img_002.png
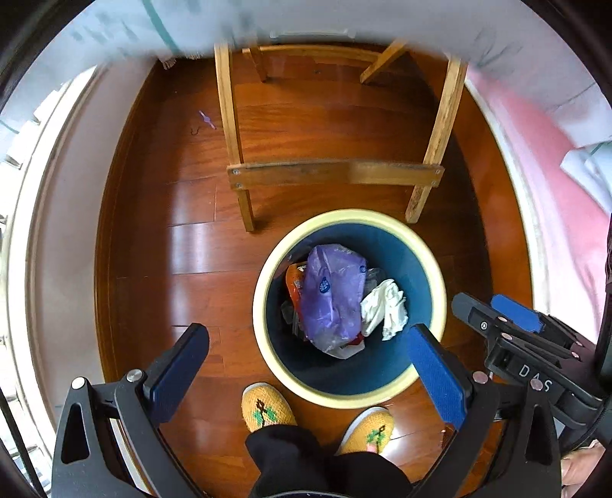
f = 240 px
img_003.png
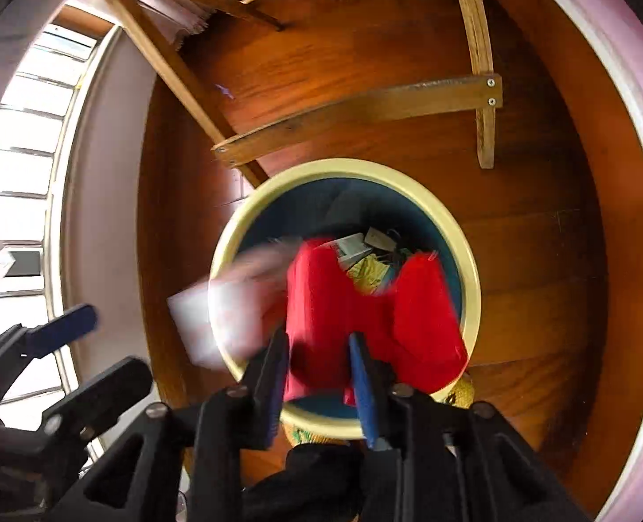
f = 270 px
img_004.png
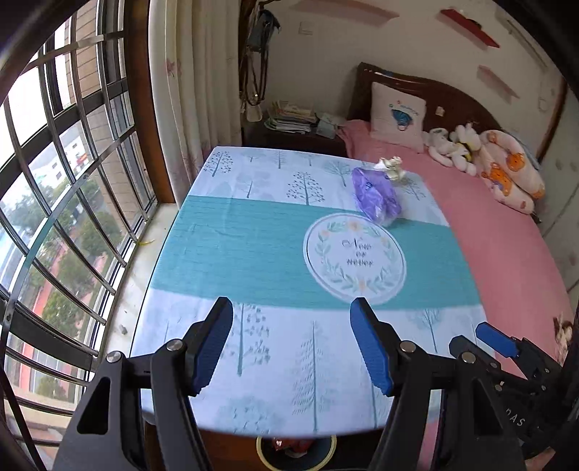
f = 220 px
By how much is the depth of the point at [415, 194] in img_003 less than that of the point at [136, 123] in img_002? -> 306 millimeters
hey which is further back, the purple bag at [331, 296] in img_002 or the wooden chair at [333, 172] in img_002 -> The wooden chair
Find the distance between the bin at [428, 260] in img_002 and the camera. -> 272 millimeters
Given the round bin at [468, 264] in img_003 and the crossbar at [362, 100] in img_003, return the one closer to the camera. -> The round bin
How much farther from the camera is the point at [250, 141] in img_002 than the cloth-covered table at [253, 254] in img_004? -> 170 millimeters
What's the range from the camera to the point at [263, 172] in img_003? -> 440 millimeters
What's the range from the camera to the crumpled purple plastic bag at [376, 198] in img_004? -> 427 millimeters
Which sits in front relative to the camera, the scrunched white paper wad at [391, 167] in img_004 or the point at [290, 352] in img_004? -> The point at [290, 352] in img_004
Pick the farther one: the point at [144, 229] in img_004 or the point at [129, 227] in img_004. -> The point at [144, 229] in img_004
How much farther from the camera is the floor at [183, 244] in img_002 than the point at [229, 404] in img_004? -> 269 millimeters
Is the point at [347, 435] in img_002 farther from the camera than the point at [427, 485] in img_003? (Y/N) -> Y
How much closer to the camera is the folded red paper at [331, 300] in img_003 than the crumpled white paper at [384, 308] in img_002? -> 195 millimeters
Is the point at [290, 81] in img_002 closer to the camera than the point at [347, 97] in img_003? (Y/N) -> N
